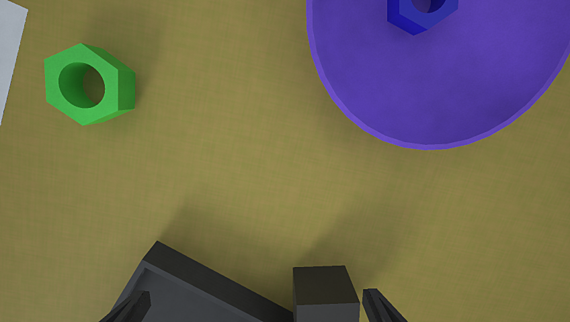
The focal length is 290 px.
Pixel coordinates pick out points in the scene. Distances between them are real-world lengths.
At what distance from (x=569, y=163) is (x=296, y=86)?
0.199 meters

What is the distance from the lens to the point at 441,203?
204 mm

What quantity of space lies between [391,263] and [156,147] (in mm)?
187

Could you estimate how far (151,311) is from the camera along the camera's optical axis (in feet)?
0.695

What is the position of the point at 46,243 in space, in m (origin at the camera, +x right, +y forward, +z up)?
(-0.167, 0.199, -0.057)

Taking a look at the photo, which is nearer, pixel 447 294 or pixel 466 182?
pixel 466 182

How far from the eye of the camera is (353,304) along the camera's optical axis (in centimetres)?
17.5

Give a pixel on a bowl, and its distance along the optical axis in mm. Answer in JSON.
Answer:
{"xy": [437, 66], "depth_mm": 177}

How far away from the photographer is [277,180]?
0.195 metres

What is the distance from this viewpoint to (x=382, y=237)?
0.683ft

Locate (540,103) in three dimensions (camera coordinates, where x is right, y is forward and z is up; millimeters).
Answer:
(170, 189, 38)

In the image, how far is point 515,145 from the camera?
0.196 metres

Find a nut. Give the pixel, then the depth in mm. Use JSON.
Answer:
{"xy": [71, 89], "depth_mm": 166}

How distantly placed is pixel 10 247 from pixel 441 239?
0.307 meters

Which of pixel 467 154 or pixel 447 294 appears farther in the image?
pixel 447 294

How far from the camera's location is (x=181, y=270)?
0.624 ft

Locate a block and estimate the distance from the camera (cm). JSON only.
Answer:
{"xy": [324, 295], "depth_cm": 18.1}

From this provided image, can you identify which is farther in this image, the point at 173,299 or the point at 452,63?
the point at 173,299

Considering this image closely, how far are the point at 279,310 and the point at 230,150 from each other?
0.410 ft

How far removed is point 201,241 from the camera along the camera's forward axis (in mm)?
203
